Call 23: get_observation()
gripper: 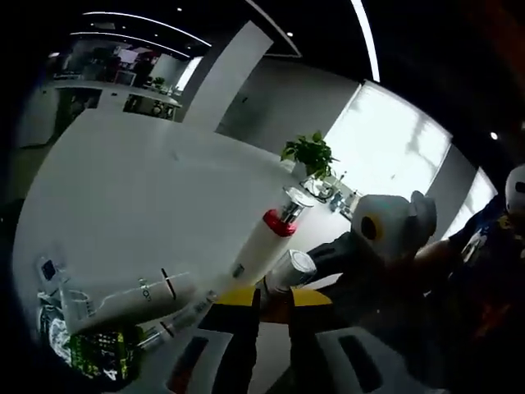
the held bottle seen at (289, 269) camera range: 0.13 meters.
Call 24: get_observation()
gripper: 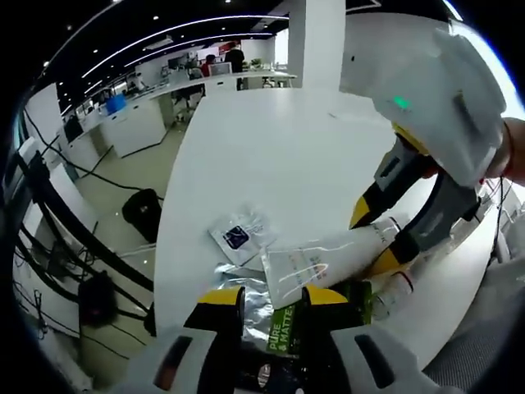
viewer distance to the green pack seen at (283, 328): 0.12 meters.
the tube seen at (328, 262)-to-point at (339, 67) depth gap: 1.74 meters.
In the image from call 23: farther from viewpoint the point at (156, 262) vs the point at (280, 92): The point at (280, 92).
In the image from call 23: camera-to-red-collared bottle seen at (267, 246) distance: 0.21 meters.
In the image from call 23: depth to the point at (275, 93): 2.60 meters.
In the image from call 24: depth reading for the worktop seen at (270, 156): 0.30 meters.
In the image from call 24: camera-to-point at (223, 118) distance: 0.45 meters.
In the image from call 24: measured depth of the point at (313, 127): 0.40 meters.
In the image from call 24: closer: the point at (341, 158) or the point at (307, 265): The point at (307, 265).
